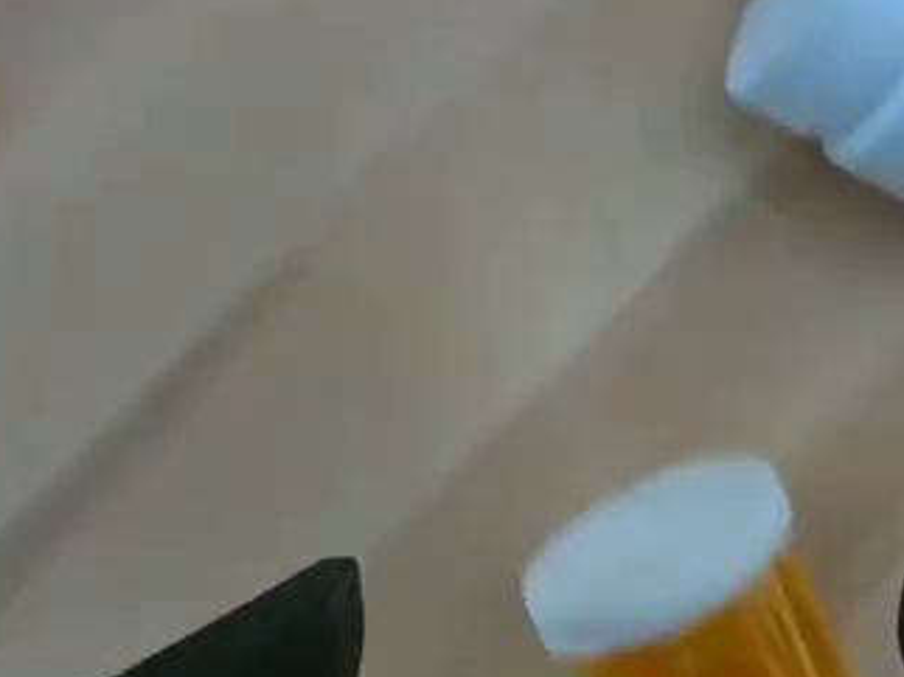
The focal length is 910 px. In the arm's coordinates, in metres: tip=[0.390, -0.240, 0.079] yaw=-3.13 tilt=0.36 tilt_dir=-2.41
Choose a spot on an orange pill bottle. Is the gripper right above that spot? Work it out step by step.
Orange pill bottle: pixel (672, 602)
Spot straight below the gripper: (492, 494)
Offset right in the image ≈ 0.023 m
Offset up in the image ≈ -0.013 m
Image right, in the arm's axes = (cos(yaw), sin(yaw)) = (cos(-3.13), sin(-3.13)) = (-1.000, -0.012)
Image up, in the arm's axes = (-sin(yaw), cos(yaw)) = (0.012, -1.000)
Move = offset right × image right + offset up × image up = 0.023 × (-1.000, -0.012) + (-0.013) × (0.012, -1.000) = (-0.023, 0.013) m
New position = tip + move = (0.390, -0.240) + (-0.023, 0.013) = (0.367, -0.227) m
Distance to move = √((-0.023)² + 0.013²) = 0.026 m
Lined up (within 0.02 m)? 0.026 ≥ 0.02, so no
